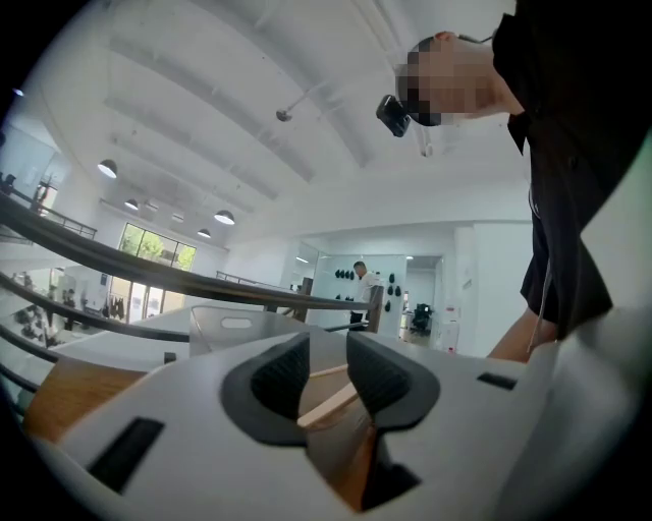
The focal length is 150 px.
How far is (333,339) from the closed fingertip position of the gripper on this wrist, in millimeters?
238

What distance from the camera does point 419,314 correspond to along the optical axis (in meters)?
5.022

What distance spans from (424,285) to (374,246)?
289.4 centimetres

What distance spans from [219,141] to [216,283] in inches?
155.31

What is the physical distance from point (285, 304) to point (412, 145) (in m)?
3.017

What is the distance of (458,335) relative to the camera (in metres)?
1.912

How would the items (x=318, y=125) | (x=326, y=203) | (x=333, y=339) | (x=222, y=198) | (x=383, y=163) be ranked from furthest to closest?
(x=222, y=198), (x=326, y=203), (x=383, y=163), (x=318, y=125), (x=333, y=339)

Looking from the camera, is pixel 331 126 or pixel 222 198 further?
pixel 222 198

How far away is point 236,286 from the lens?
0.560 meters

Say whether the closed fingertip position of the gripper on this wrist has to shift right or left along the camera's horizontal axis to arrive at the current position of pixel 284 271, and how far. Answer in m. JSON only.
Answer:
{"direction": "left", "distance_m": 1.045}

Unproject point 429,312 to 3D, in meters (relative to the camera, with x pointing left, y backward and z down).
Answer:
(-3.767, -4.838, 2.008)

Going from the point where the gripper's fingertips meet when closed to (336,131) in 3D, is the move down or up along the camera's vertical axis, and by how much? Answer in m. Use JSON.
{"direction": "up", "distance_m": 2.093}

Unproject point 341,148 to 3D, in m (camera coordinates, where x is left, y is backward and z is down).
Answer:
(-0.263, -2.329, -1.934)

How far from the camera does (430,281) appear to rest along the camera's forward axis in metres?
5.095

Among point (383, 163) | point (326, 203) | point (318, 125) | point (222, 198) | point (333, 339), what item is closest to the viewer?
point (333, 339)

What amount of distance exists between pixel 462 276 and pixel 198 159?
666.3 centimetres

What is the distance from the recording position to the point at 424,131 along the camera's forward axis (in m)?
1.579

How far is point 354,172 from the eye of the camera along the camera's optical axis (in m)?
2.885

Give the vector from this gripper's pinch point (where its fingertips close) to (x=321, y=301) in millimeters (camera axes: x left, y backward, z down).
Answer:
(44, -895, 238)

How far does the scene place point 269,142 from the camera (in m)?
2.567

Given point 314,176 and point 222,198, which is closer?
point 314,176

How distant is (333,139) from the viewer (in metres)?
2.386

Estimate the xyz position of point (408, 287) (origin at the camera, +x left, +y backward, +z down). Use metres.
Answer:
(-3.205, -5.577, 1.150)

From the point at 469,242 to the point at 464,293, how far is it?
92.7 centimetres

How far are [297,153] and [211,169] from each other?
256.2 centimetres

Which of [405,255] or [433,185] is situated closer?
[433,185]

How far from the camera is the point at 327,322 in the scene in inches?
175.11
